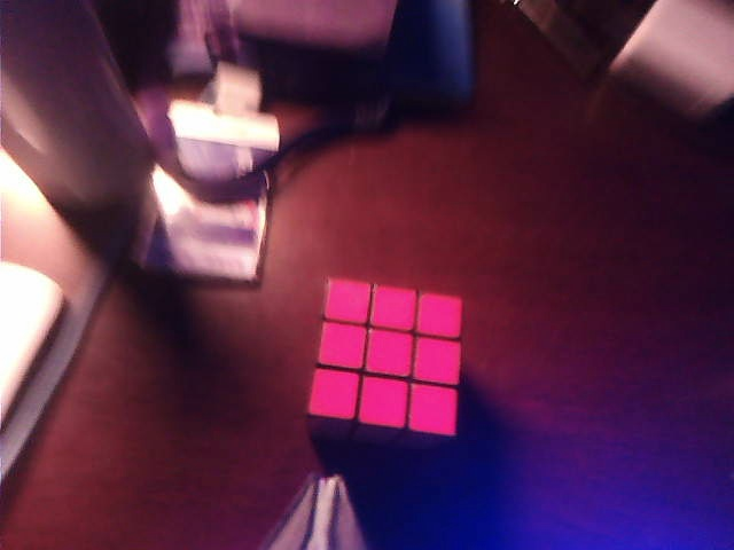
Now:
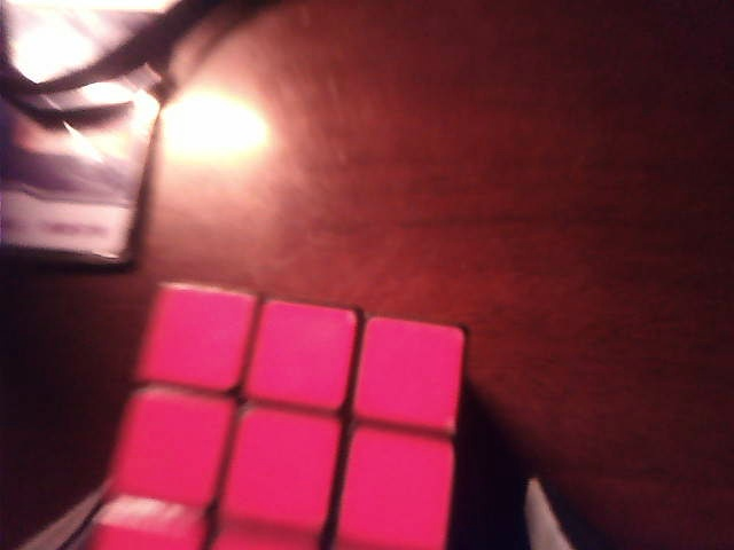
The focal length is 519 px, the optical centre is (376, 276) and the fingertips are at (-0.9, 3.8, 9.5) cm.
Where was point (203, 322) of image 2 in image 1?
[348, 296]
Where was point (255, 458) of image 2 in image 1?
[376, 346]
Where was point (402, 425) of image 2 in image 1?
[437, 336]
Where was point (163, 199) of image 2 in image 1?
[272, 253]
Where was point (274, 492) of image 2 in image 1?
[386, 358]
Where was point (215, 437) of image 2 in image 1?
[360, 341]
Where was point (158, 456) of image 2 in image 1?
[335, 345]
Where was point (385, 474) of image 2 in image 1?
[432, 354]
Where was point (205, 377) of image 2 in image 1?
[352, 318]
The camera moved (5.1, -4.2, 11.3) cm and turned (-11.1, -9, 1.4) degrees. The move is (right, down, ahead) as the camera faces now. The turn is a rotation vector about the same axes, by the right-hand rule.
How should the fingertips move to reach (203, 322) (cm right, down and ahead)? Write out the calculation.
Same point in image 1: (348, 296)
Lens distortion: small
Without the rotation = (348, 296) rotated by (11.1, 9, -1.4) degrees = (429, 194)
Shift in x = 429 - 203 = 226 px
Pixels from centre = 429 - 376 = 53 px
Depth = (focal length * move right - pixels from centre * move ahead) / shift = (519 * 5.1 - 53 * 11.3) / 226 = (2646.9 - 598.9) / 226 = 2048 / 226 = 9.1 cm
Right of the camera = (x - centre x) * depth / focal length = (203 - 376) * 9.1 / 519 = -3.0 cm
Down from the camera = (y - centre y) * depth / focal length = (322 - 276) * 9.1 / 519 = 0.8 cm
Offset = (right, down, depth) - fingertips = (-3.0, 0.8, 9.1) - (-0.9, 3.8, 9.5) = (-2.1, -3.0, -0.4) cm
Between the fingers? no
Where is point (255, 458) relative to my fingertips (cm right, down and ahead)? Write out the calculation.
Same point in image 1: (376, 346)
Lens distortion: small
Without the rotation = (376, 346) rotated by (11.1, 9, -1.4) degrees = (459, 244)
Shift in y = 244 - 458 = -214 px
Pixels from centre = 244 - 276 = -32 px
Depth = (focal length * move down - pixels from centre * move ahead) / shift = (519 * (-4.2) - (-32) * 11.3) / (-214) = (-2179.8 - (-361.6)) / (-214) = -1818.2 / (-214) = 8.5 cm
Right of the camera = (x - centre x) * depth / focal length = (255 - 376) * 8.5 / 519 = -2.0 cm
Down from the camera = (y - centre y) * depth / focal length = (458 - 276) * 8.5 / 519 = 3.0 cm
Offset = (right, down, depth) - fingertips = (-2.0, 3.0, 8.5) - (-0.9, 3.8, 9.5) = (-1.1, -0.8, -1.0) cm
Between the fingers? maybe
